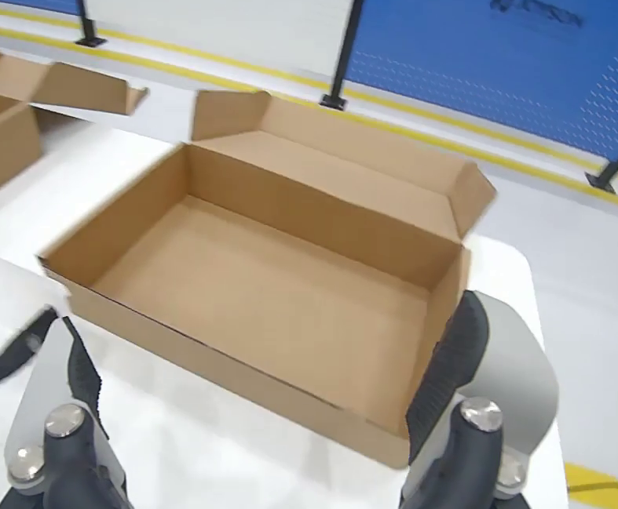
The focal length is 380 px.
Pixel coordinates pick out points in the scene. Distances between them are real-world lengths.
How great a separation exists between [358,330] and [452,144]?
1.552 metres

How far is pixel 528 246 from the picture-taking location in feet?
4.907

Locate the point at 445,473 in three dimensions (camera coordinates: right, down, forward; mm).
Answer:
(25, 41, 69)

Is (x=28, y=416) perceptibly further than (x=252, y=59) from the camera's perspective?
No

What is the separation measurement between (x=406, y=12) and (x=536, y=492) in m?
1.635

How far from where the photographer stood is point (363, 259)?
0.416m

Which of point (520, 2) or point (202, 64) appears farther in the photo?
point (202, 64)

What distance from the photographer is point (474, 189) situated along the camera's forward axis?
460mm

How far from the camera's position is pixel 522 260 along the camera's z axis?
1.584 feet

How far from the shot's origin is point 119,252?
35.0 cm

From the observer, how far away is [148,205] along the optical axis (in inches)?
14.54

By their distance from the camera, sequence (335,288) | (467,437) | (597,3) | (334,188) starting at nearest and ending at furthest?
(467,437), (335,288), (334,188), (597,3)

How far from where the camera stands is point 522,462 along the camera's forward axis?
7.9 centimetres

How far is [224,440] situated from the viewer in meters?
0.267

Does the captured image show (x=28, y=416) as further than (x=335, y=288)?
No

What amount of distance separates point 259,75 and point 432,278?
165.9 centimetres

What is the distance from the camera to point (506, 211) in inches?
63.10

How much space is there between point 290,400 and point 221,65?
185.2cm

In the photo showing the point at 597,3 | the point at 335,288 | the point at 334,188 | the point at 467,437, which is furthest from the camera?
the point at 597,3

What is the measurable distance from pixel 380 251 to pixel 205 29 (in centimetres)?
174.6

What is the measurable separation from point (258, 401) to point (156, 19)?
198.1 centimetres

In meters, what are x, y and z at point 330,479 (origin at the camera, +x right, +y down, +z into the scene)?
(0.015, 0.163, 0.264)

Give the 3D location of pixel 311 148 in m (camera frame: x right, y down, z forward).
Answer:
(0.001, -0.147, 0.540)
